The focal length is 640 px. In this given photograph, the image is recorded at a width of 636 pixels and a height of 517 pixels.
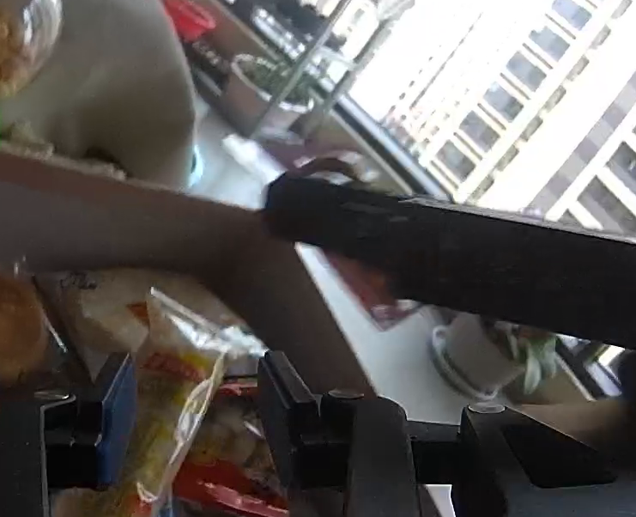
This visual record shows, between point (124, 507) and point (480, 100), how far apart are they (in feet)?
8.069

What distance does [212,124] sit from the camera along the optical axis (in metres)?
2.139

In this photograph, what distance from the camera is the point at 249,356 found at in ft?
0.854

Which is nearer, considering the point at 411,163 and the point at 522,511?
the point at 522,511

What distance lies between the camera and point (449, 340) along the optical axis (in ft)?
6.091

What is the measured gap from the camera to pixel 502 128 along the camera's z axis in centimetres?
242.7

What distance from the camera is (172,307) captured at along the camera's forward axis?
26.8cm

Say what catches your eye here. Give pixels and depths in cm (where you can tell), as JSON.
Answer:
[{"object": "red packet", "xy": [236, 493], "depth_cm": 23.0}, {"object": "yellow snack packet", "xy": [166, 417]}, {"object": "bun packet", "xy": [2, 325], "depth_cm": 22.7}, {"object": "open pink box", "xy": [63, 192], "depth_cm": 25.8}]

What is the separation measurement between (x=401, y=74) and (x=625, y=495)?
254.9 cm

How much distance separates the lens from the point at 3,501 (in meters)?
0.067

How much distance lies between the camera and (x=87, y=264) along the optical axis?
0.286 metres

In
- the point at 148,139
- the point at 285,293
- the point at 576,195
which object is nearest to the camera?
the point at 285,293

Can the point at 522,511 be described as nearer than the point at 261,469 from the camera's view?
Yes

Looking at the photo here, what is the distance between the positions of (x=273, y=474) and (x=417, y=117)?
7.840ft

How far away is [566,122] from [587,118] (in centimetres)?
8.9

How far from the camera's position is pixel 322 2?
7.230 ft

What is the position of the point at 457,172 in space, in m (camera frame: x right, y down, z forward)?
(0.564, -0.333, 2.511)

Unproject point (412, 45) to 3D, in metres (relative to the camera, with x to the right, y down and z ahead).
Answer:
(0.399, -0.835, 2.463)
